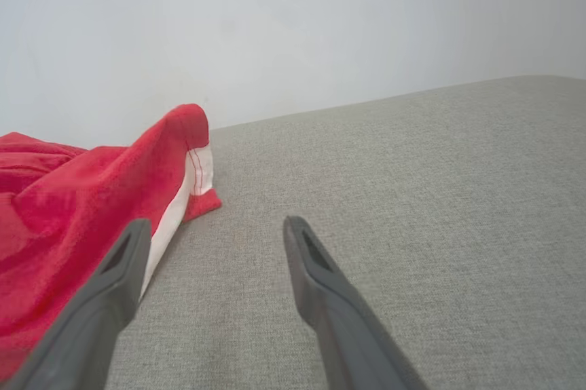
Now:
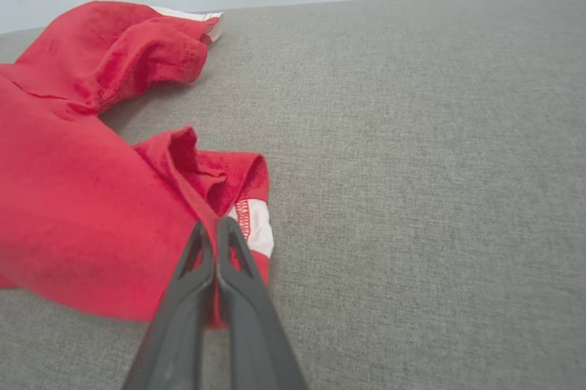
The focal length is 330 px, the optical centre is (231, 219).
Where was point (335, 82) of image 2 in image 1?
[212, 233]
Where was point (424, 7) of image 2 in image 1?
[293, 133]
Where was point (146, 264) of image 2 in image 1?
out of view
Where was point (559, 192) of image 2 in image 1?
[400, 333]
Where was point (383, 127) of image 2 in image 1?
[250, 282]
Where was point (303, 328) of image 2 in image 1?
out of view
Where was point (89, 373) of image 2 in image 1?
out of view
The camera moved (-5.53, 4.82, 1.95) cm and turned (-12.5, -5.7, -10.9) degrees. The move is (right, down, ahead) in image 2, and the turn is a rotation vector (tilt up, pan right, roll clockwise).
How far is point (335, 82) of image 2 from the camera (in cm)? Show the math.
Match in image 1: (212, 233)
Lens distortion: small
Without the rotation = (212, 233) rotated by (12.5, 5.7, 10.9) degrees = (249, 160)
Disparity in x = 249 − 335 = -86 px
Pixels from centre = 249 − 231 = 18 px
Depth = (focal length × move right − pixels from centre × move ahead) / disparity = (330 × (-5.53) − 18 × 1.95) / (-86) = (-1824.9 − 35.1) / (-86) = -1860 / (-86) = 21.6 cm
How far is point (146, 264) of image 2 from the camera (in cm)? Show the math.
Match in image 1: out of view, so can't triangulate
Depth by eye ≈ 13.3 cm
